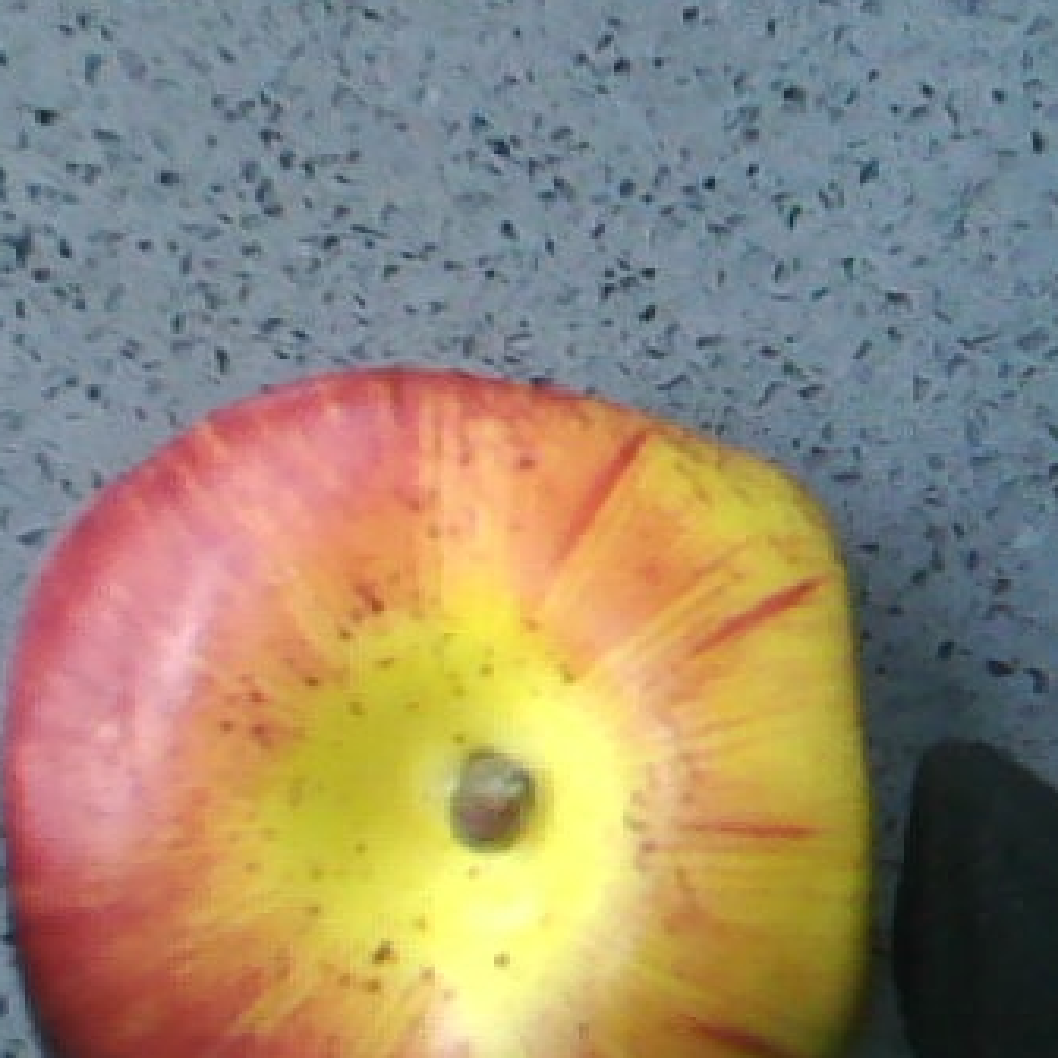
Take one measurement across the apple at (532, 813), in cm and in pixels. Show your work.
True span ≈ 5.6 cm
Edges: (4, 813), (867, 813)
Span in pixels = 867 − 4 = 863 px
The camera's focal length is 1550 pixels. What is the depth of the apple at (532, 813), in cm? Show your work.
Depth = focal length × true span ÷ span in pixels = 1550 × 5.6 ÷ 863 = 10.1 cm
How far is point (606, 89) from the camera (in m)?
0.17
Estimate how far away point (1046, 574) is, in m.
0.17
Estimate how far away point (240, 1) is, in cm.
17.1
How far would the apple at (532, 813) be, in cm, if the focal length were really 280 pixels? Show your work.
Depth = focal length × true span ÷ span in pixels = 280 × 5.6 ÷ 863 = 1.8 cm
